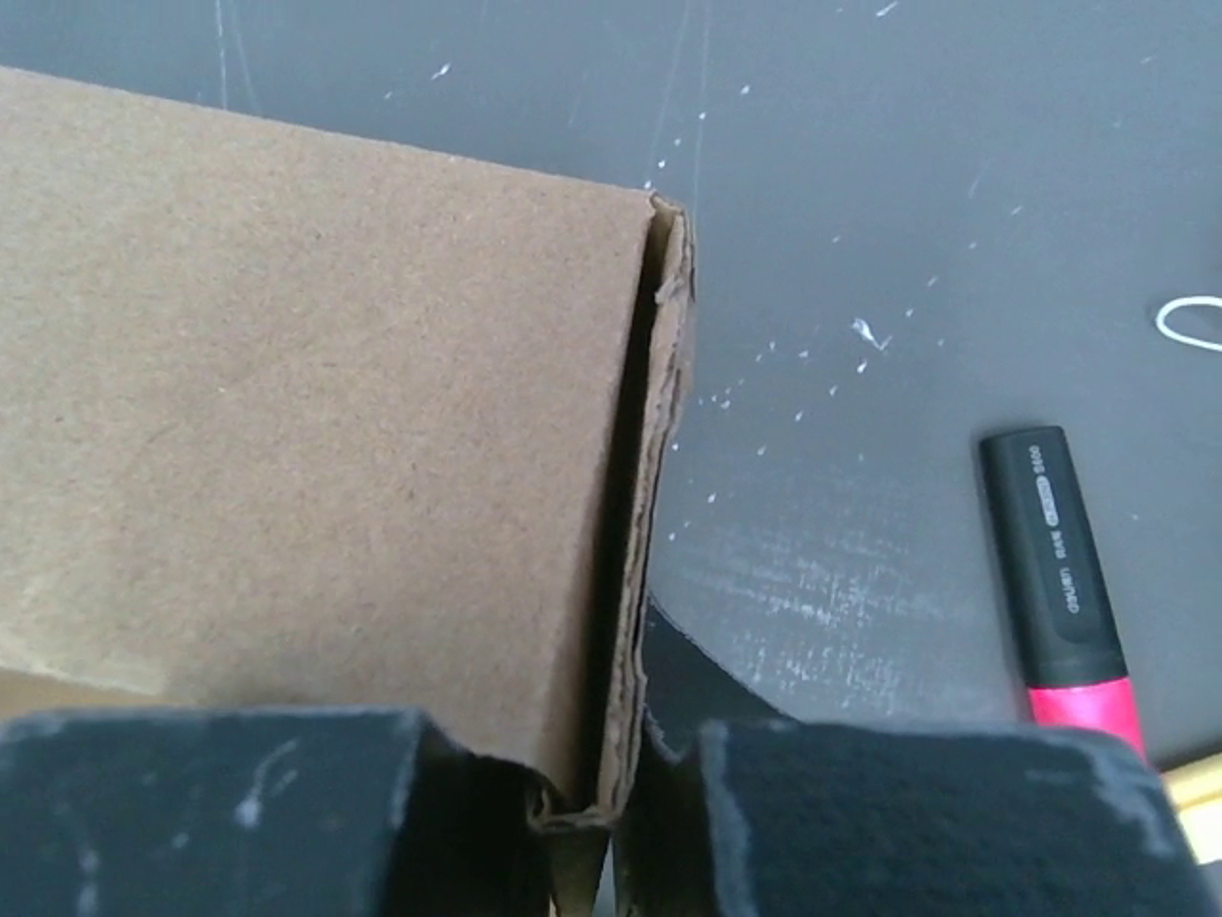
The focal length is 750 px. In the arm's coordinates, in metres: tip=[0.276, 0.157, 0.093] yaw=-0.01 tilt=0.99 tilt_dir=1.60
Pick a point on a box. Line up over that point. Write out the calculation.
Box: at (346, 390)
Where the gripper would land: (592, 566)
Gap right in the image ≈ -0.020 m
Gap up in the image ≈ 0.019 m
Image right, in the arm's axes = (cos(yaw), sin(yaw)) = (cos(-0.01), sin(-0.01)) = (1.000, -0.010)
Image up, in the arm's axes = (-sin(yaw), cos(yaw)) = (0.010, 1.000)
Move = gap right * image right + gap up * image up = -0.020 * (1.000, -0.010) + 0.019 * (0.010, 1.000) = (-0.020, 0.019) m
Goal = tip + move = (0.276, 0.157) + (-0.020, 0.019) = (0.256, 0.176) m
Length of the move = sqrt((-0.020)^2 + 0.019^2) = 0.028 m
Lined up before the move (within 0.02 m)? 0.028 >= 0.02, so no
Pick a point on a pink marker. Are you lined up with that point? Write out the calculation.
Pink marker: at (1075, 673)
Where the gripper would land: (592, 566)
Gap right in the image ≈ 0.130 m
Gap up in the image ≈ -0.030 m
Image right, in the arm's axes = (cos(yaw), sin(yaw)) = (cos(-0.01), sin(-0.01)) = (1.000, -0.010)
Image up, in the arm's axes = (-sin(yaw), cos(yaw)) = (0.010, 1.000)
Move = gap right * image right + gap up * image up = 0.130 * (1.000, -0.010) + (-0.030) * (0.010, 1.000) = (0.130, -0.031) m
Goal = tip + move = (0.276, 0.157) + (0.130, -0.031) = (0.406, 0.126) m
Length of the move = sqrt(0.130^2 + (-0.031)^2) = 0.134 m
Lined up (within 0.02 m)? 0.134 >= 0.02, so no
